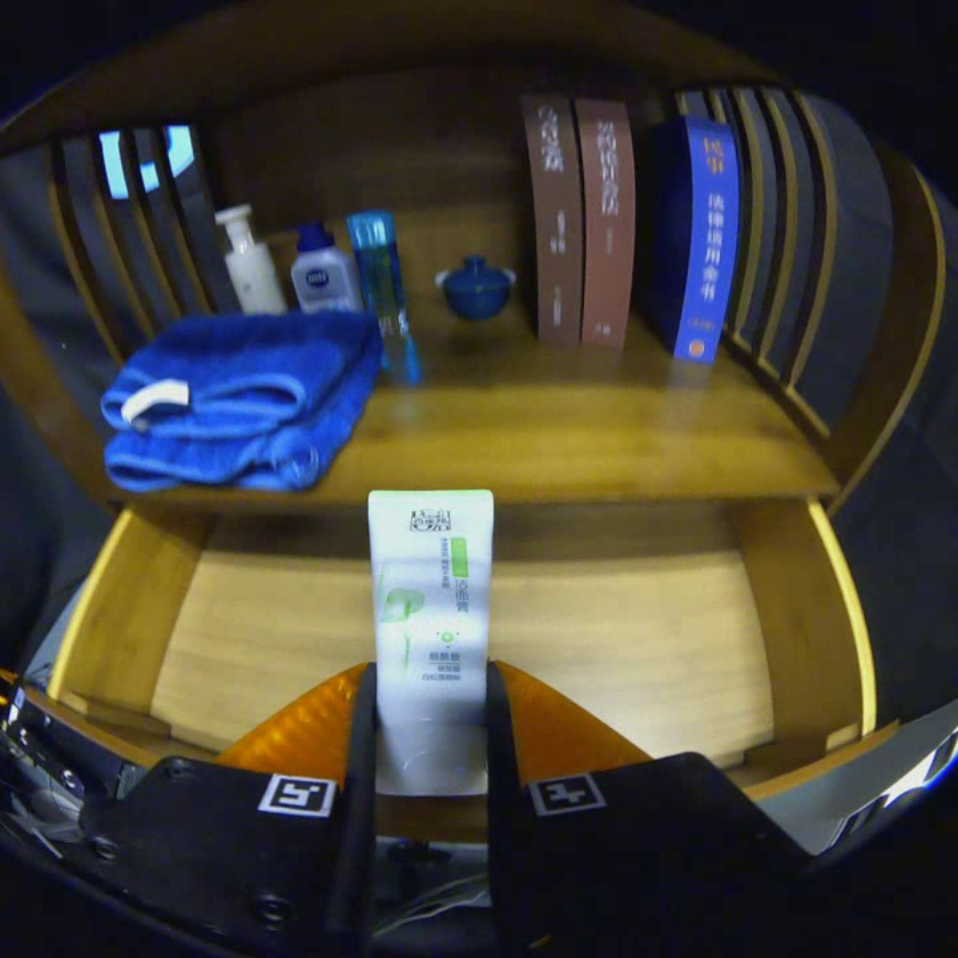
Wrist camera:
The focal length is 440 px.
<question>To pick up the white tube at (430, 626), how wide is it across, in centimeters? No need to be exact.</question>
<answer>around 4cm</answer>
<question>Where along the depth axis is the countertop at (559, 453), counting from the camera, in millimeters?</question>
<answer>around 249mm</answer>
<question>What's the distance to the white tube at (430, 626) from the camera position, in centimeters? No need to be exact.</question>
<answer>around 13cm</answer>
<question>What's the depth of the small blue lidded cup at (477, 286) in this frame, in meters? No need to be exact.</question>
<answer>around 0.34m</answer>
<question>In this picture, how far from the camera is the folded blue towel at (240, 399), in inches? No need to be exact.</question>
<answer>around 10in</answer>
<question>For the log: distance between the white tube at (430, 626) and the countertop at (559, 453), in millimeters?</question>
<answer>around 159mm</answer>
